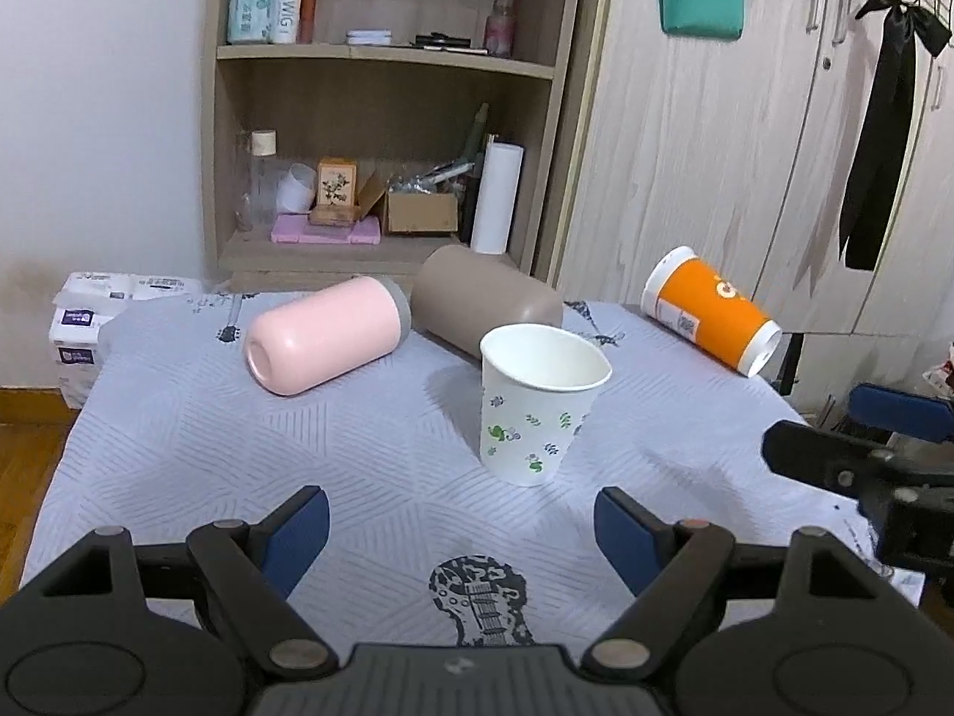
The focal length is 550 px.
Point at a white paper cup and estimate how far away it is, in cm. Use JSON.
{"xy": [520, 386], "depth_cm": 28.4}
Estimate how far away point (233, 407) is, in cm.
34.6
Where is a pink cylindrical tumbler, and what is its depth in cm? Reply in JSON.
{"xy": [312, 340], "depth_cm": 35.1}
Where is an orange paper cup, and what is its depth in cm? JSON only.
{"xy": [687, 297], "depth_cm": 50.0}
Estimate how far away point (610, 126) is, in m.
0.662
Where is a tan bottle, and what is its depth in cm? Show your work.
Pixel: (467, 293)
Endpoints: (463, 350), (507, 265)
Span in pixels = √((507 − 463)² + (350 − 265)²) = 96 px
True span ≈ 7.4 cm
Depth = focal length × true span ÷ span in pixels = 550 × 7.4 ÷ 96 = 42.4 cm
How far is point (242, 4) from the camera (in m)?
0.559
